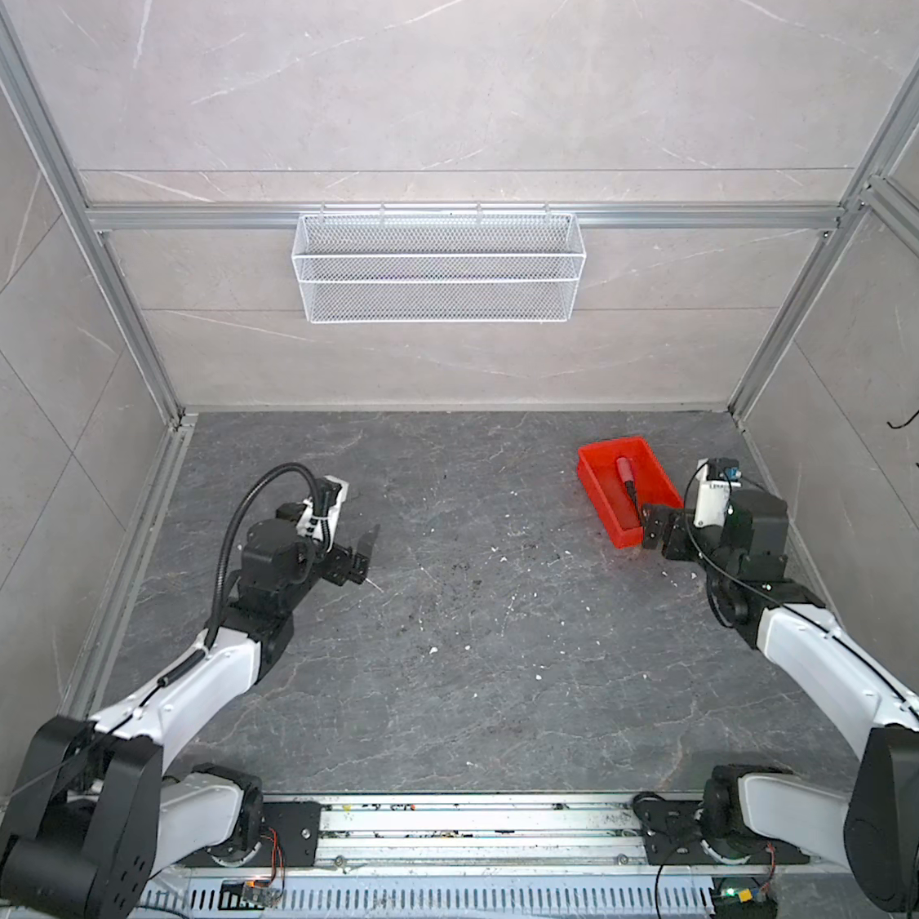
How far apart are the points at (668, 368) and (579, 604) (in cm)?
54.4
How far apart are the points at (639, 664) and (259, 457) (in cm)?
76.7
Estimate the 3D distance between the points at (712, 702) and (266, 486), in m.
0.71
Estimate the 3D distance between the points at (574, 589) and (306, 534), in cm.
47.2
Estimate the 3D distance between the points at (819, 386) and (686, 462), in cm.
25.5
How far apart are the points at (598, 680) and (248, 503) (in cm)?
58.4
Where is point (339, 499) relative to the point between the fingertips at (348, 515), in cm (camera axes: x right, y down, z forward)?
0.2, -3.0, -10.9
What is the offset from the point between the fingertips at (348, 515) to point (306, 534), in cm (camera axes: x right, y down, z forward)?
-3.5, 1.2, -12.8
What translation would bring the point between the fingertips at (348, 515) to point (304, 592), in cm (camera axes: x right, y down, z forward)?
-3.5, 8.0, -14.1
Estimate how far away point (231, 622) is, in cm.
63.6
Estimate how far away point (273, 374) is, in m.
1.20
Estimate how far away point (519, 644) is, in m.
0.91
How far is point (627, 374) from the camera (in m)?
1.21
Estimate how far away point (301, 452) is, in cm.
116.4
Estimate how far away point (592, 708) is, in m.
0.85
